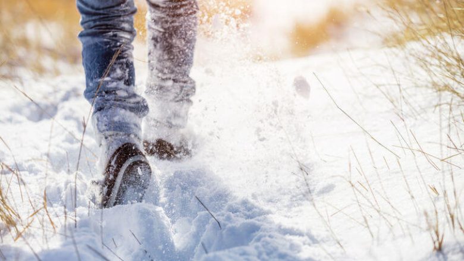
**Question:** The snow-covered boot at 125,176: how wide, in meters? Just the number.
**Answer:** 0.12

